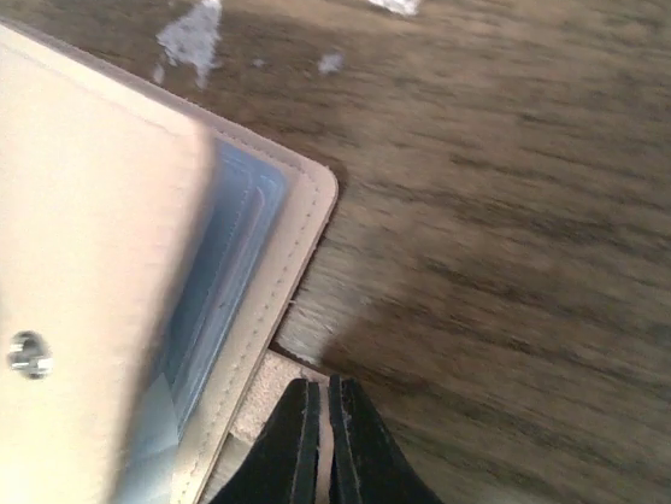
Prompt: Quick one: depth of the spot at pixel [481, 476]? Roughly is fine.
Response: roughly 0.09 metres

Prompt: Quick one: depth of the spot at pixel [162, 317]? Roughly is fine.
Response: roughly 0.07 metres

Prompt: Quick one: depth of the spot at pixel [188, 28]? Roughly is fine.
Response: roughly 0.10 metres

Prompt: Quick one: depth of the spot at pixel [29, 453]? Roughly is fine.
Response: roughly 0.08 metres

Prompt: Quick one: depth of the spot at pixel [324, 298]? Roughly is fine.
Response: roughly 0.10 metres

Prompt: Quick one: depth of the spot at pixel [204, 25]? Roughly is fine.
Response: roughly 0.10 metres

